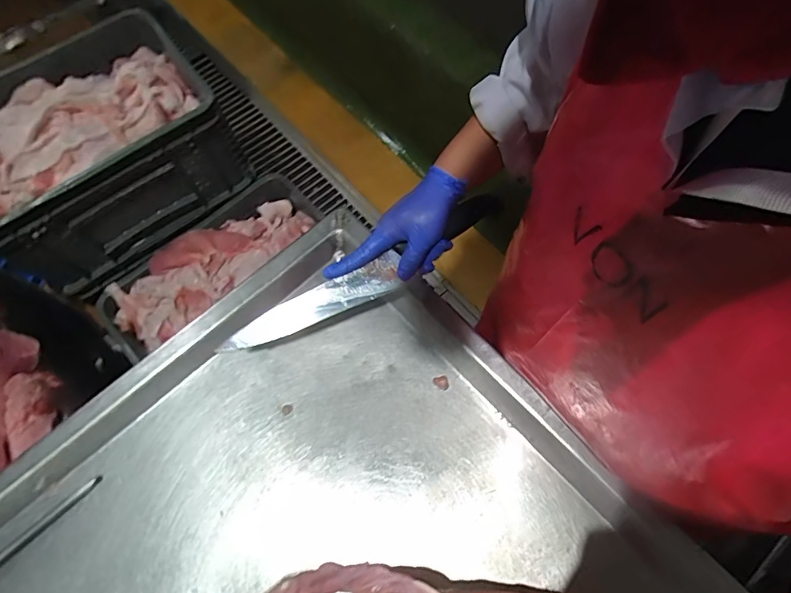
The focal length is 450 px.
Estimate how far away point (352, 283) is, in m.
0.506
